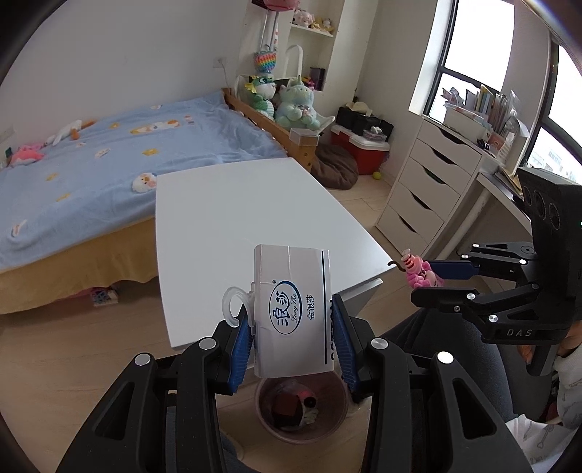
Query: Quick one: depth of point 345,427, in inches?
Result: About 20.1 in.
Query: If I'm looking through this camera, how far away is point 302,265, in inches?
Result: About 4.3 in.
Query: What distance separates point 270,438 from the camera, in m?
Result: About 0.465 m.
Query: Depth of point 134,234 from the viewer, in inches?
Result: About 18.8 in.
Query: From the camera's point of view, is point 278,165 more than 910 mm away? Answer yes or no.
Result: No.
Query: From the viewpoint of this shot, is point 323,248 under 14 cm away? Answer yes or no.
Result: No.
